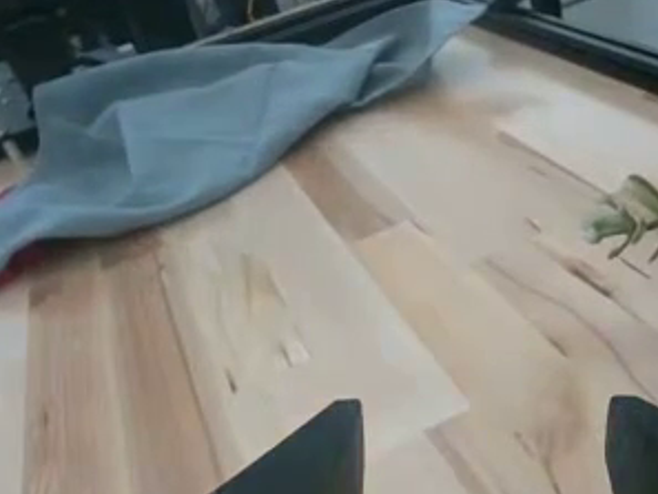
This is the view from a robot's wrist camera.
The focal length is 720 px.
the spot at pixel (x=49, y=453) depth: 32 cm
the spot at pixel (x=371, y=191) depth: 45 cm
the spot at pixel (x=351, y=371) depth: 31 cm
